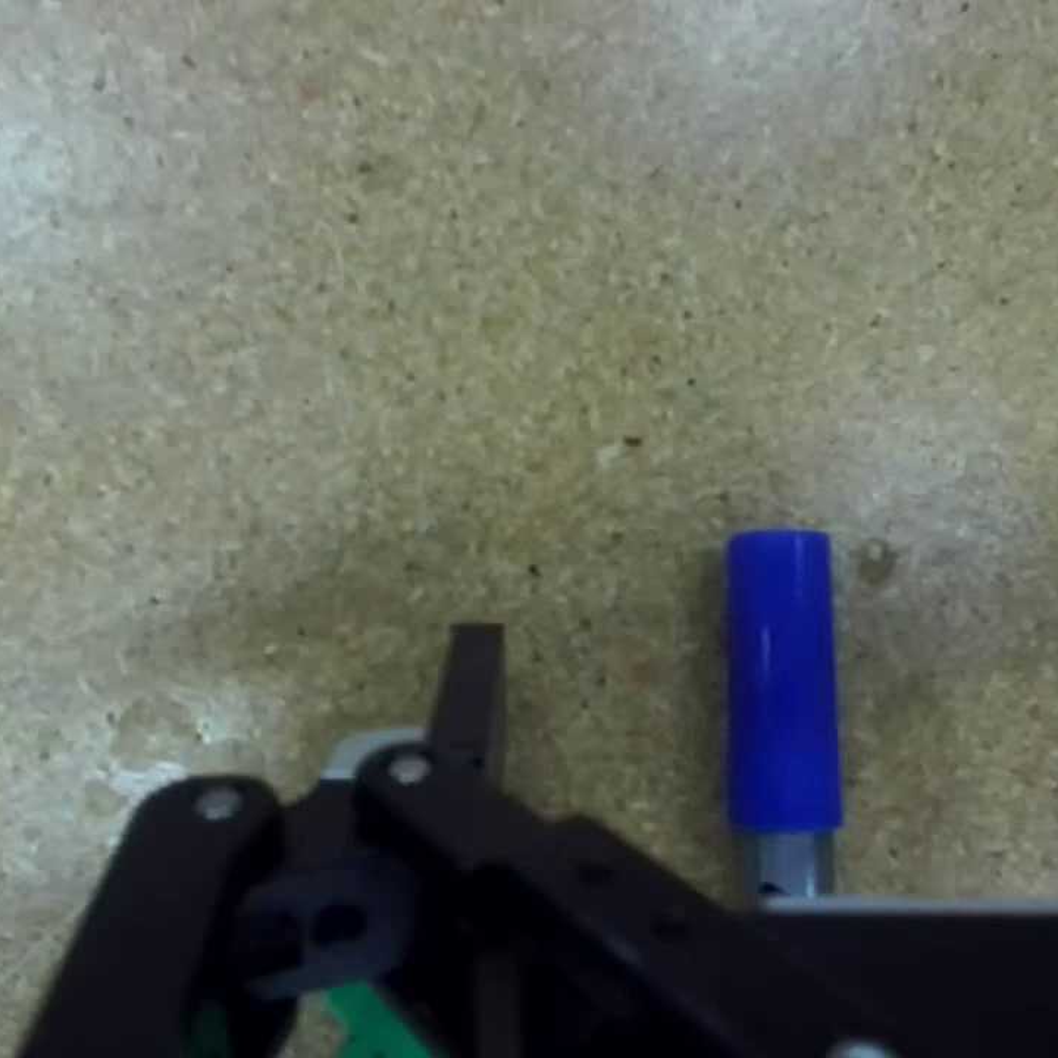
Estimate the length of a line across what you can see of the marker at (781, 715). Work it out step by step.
Actual span ≈ 1.8 cm
Endpoints: (726, 717), (837, 713)
Apparent span = √((837 - 726)² + (717 - 713)²) = 111 px
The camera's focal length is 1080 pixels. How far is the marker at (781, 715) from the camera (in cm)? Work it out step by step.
Distance from the camera = focal length × actual span / apparent span = 1080 × 1.8 / 111 = 17.5 cm
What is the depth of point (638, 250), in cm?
18.5
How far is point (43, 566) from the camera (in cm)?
15.9
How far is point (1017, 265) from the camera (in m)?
0.20
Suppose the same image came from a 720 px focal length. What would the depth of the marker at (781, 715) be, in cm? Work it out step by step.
Distance from the camera = focal length × actual span / apparent span = 720 × 1.8 / 111 = 11.7 cm
